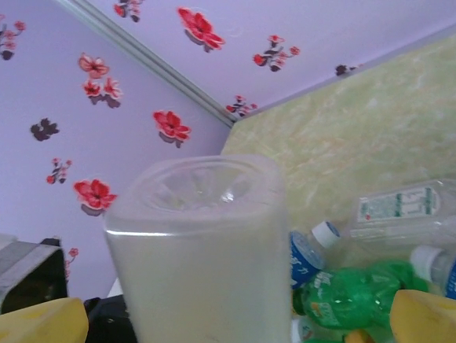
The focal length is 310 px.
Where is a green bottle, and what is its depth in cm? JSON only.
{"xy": [348, 298], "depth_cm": 28.7}
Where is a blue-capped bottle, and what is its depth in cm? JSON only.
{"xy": [309, 248], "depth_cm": 37.5}
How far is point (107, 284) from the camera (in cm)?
75.2
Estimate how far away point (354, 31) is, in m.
0.52
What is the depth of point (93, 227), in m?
0.74
